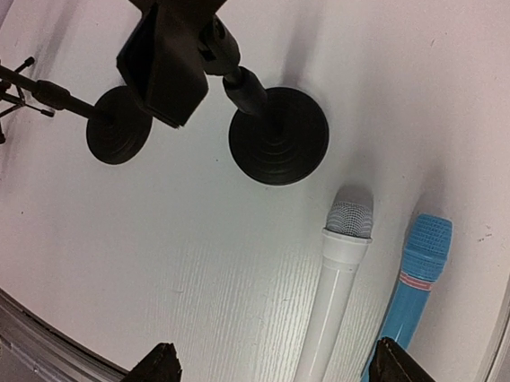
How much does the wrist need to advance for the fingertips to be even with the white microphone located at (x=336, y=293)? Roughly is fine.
15 cm
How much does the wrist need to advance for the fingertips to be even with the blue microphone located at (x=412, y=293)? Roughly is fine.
14 cm
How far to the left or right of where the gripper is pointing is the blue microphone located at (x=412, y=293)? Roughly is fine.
Right 13 cm
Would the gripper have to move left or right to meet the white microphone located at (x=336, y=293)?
Right
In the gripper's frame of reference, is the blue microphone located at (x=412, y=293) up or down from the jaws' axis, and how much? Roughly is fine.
Down 11 cm
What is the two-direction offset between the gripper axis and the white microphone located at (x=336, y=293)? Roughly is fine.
Right 6 cm, down 12 cm
